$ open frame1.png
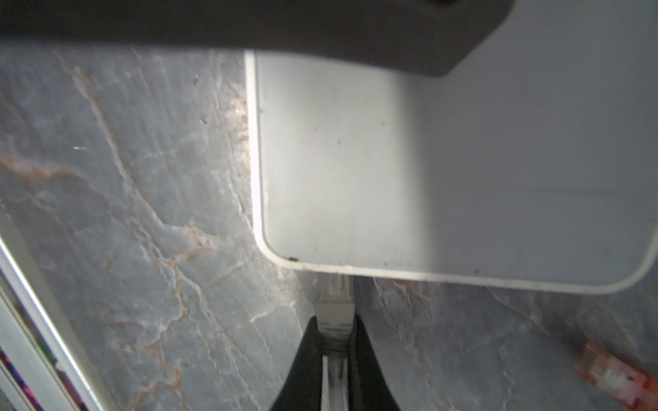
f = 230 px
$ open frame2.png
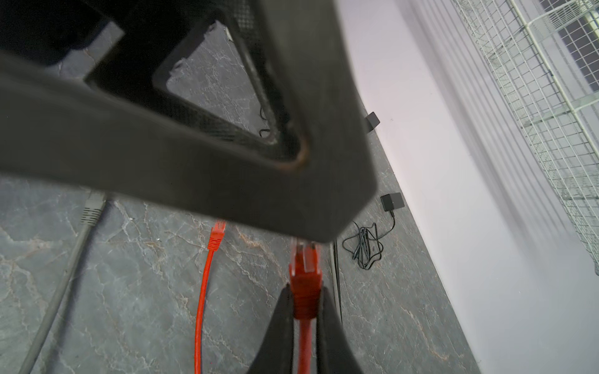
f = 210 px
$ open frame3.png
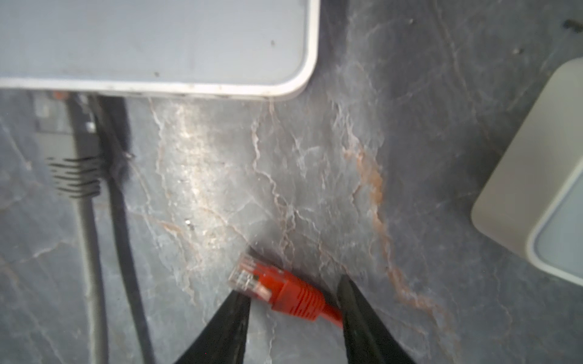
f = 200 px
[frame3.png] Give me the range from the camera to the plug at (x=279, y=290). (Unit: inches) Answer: 3.3in
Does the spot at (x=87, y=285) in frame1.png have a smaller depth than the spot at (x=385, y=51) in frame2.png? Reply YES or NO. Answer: YES
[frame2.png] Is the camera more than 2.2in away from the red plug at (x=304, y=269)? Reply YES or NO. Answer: YES
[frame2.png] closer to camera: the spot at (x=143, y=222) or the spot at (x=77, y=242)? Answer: the spot at (x=77, y=242)
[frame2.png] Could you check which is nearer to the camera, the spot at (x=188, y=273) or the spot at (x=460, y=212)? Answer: the spot at (x=188, y=273)
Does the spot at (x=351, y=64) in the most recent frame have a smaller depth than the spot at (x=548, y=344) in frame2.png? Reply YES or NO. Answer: YES
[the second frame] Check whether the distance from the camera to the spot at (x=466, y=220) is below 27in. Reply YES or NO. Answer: YES
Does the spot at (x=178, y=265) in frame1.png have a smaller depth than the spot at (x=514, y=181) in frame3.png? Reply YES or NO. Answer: NO
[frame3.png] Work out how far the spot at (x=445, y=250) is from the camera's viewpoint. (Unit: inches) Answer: 3.6in
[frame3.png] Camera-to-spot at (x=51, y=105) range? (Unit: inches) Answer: 2.5in
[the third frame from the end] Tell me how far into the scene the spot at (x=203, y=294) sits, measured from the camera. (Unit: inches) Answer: 3.9in
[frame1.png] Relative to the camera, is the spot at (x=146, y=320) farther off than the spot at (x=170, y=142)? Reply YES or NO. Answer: YES
